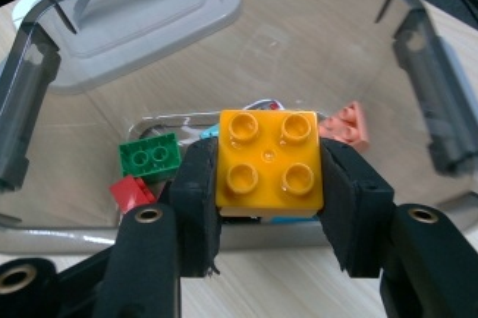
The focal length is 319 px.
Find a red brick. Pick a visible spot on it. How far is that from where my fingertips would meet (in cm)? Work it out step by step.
Where the fingertips would meet: at (264, 166), depth ≈ 11.2 cm
Red brick: at (132, 191), depth ≈ 23.6 cm
Forward = object depth - fingertip depth = 23.6 - 11.2 = 12.4 cm
Right of the fingertips ≈ -8.8 cm
Down from the fingertips ≈ 2.8 cm
Distance = √(forward² + right² + down²) = √(12.4² + (-8.8)² + 2.8²) = 15.5 cm
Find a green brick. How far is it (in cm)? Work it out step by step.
Position in the image: (147, 157)
Edges: (145, 138), (155, 182)
Span in pixels = √((155 - 145)² + (182 - 138)²) = 45 px
Actual span ≈ 3.8 cm
Depth = focal length · actual span / span in pixels = 319 · 3.8 / 45 = 26.9 cm
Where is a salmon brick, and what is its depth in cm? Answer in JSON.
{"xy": [348, 128], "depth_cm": 23.2}
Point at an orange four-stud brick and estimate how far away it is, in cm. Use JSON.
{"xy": [269, 159], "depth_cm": 10.0}
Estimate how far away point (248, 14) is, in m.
0.221
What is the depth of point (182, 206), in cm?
7.3
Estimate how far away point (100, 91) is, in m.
0.256
